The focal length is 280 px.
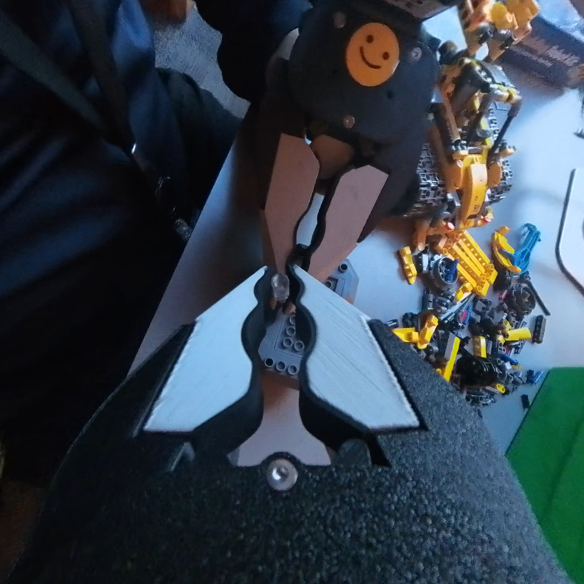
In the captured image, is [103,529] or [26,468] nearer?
[103,529]

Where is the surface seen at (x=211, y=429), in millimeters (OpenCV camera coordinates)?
(-19, 32, 62)

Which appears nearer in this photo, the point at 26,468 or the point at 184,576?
the point at 184,576

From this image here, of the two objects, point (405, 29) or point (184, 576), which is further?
point (405, 29)

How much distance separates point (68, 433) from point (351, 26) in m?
0.338

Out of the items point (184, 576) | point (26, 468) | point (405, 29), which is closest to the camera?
point (184, 576)

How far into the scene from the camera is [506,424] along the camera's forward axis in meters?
0.323

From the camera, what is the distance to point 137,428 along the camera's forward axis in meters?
0.061

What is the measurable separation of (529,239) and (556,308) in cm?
11.6

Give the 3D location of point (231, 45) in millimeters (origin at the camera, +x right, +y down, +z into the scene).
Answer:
(-51, -201, 229)

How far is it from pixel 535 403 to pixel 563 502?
0.414 ft

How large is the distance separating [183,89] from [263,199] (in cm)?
28.8

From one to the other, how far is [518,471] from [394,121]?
1.155ft

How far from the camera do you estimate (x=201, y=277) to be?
20.4 cm

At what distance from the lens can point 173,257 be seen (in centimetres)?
23.3

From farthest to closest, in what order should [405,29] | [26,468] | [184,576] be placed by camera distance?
[26,468] → [405,29] → [184,576]

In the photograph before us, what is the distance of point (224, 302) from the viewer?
0.105 m

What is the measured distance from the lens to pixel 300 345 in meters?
0.187

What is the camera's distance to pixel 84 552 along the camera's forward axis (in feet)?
0.131

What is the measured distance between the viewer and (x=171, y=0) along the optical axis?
937mm

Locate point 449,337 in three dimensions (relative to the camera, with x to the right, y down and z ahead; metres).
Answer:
(0.157, 0.046, 0.284)

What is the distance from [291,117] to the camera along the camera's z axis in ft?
0.482

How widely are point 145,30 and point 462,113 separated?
0.274 m
